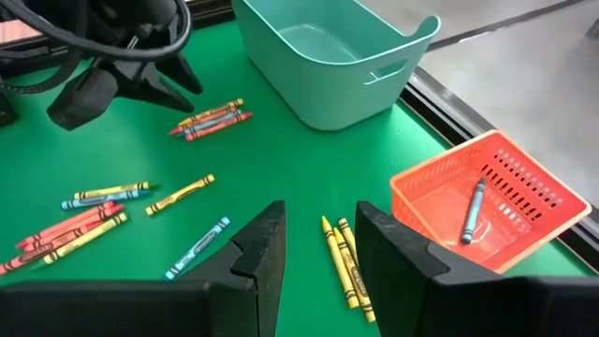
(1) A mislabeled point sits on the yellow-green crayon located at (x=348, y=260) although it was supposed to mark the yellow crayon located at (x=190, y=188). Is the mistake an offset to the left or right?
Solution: right
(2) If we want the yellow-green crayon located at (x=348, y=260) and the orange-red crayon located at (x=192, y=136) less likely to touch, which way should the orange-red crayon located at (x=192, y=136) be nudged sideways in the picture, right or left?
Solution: left
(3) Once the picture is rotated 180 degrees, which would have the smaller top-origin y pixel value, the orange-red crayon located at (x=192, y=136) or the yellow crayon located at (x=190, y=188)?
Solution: the yellow crayon
